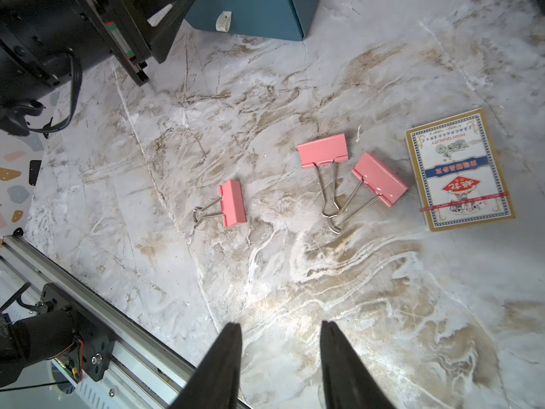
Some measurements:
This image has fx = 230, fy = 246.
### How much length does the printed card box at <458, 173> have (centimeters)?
I'd guess 8.6 centimetres.

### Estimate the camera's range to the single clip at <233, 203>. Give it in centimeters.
The camera is 27.2 centimetres from the single clip at <233, 203>.

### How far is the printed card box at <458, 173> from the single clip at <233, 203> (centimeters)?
I get 22.2 centimetres.

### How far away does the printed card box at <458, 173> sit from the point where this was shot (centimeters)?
Somewhere near 19.2 centimetres.

